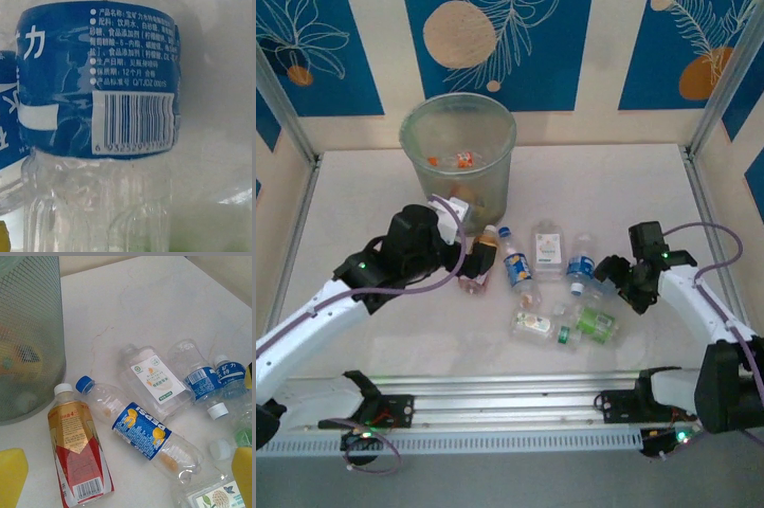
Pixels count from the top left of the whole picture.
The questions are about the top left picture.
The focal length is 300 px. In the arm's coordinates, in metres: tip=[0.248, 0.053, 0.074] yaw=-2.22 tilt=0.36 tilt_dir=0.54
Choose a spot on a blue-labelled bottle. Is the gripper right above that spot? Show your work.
Blue-labelled bottle: pixel (98, 99)
Spot straight below the gripper: (178, 159)
Error right in the picture ≈ -0.013 m
Error up in the picture ≈ 0.043 m
Picture right, in the arm's axes = (cos(yaw), sin(yaw)) = (cos(-2.22), sin(-2.22)) = (-0.605, -0.797)
Picture up, in the arm's axes = (-sin(yaw), cos(yaw)) = (0.797, -0.605)
Move = error right · picture right + error up · picture up = -0.013 · (-0.605, -0.797) + 0.043 · (0.797, -0.605) = (0.042, -0.016) m
New position = tip + move = (0.248, 0.053) + (0.042, -0.016) = (0.290, 0.037) m
Length of the move = √(0.042² + (-0.016)²) = 0.045 m
Lined up (within 0.02 m)? 0.045 ≥ 0.02, so no
